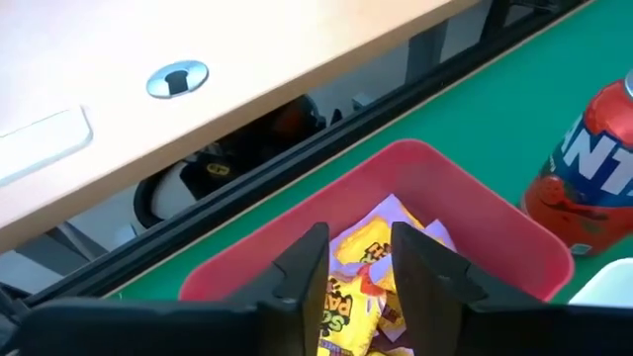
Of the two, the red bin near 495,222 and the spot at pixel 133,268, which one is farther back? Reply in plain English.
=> From the camera's viewpoint, the farther of the red bin near 495,222 and the spot at pixel 133,268 is the spot at pixel 133,268.
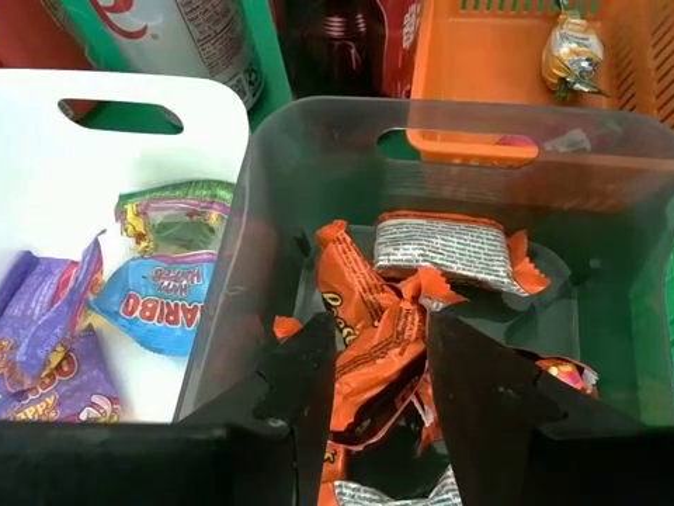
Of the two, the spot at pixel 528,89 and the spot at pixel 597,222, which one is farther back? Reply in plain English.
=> From the camera's viewpoint, the farther of the spot at pixel 528,89 and the spot at pixel 597,222 is the spot at pixel 528,89.
